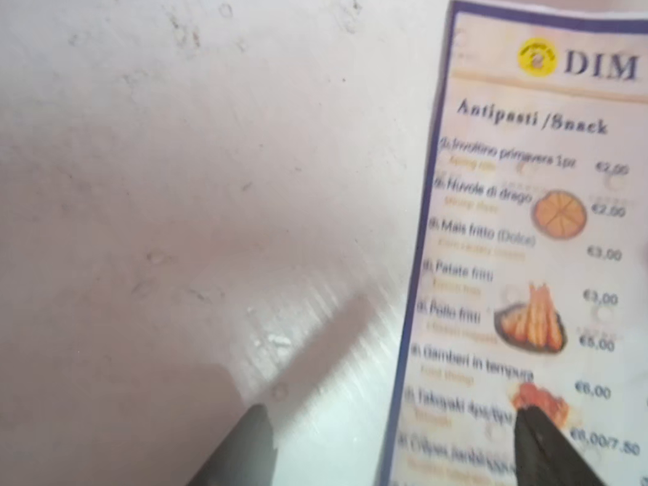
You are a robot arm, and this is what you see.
Question: Please identify which of the spot at pixel (182, 81) and the spot at pixel (485, 53) is nearest the camera.
Answer: The spot at pixel (182, 81)

Question: Depth to the spot at pixel (140, 399), please.
Answer: 102 mm

Question: Roughly how far is the spot at pixel (485, 53) from the spot at pixel (339, 258) in the actual scene?
Answer: 85 mm

Question: Could you check which is nearer to the camera, the spot at pixel (339, 258) or the spot at pixel (81, 285)?
Answer: The spot at pixel (81, 285)

Question: What distance is the spot at pixel (575, 217) from the camera at?
Answer: 129 mm

Question: Is the camera more than 200 mm away from the spot at pixel (163, 84)?
Answer: No

Question: How far would I have to move to get from the spot at pixel (575, 217) to the spot at pixel (182, 81) in a straight line?
Answer: 125 mm

